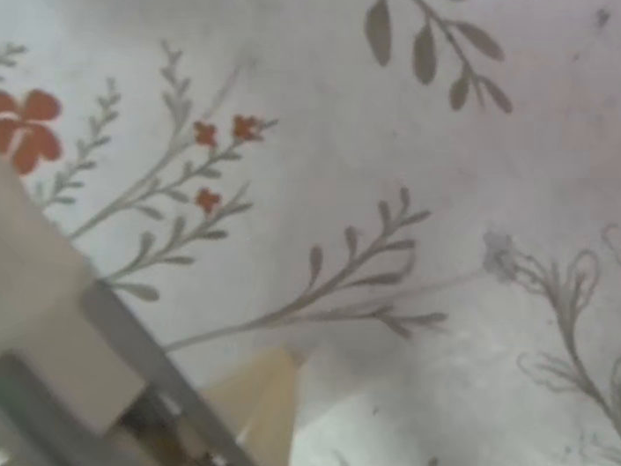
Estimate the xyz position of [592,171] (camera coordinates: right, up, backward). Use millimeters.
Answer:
(41, 8, -81)

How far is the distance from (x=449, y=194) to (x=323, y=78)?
2.6 centimetres

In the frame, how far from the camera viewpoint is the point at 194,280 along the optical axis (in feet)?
0.369

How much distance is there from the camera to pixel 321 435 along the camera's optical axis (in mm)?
112

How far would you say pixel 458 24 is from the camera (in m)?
0.082

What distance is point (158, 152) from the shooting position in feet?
0.354

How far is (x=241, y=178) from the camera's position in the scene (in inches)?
4.08

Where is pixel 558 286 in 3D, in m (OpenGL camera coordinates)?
(0.038, -0.008, -0.088)

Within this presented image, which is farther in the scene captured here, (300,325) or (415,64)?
(300,325)

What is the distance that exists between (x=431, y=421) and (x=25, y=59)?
0.086 m

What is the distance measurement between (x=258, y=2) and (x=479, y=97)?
3.6cm

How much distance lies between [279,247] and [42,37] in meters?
0.049

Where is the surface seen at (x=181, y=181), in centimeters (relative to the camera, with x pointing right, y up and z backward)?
(-1.9, 0.9, -10.8)

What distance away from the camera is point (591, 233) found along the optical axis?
83mm

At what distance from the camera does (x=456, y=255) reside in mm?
93

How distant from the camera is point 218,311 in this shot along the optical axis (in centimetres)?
11.2

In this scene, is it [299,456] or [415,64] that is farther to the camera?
[299,456]

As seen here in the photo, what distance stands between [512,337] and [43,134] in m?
0.083

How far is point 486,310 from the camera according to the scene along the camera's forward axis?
0.094 meters

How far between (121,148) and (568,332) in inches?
3.07
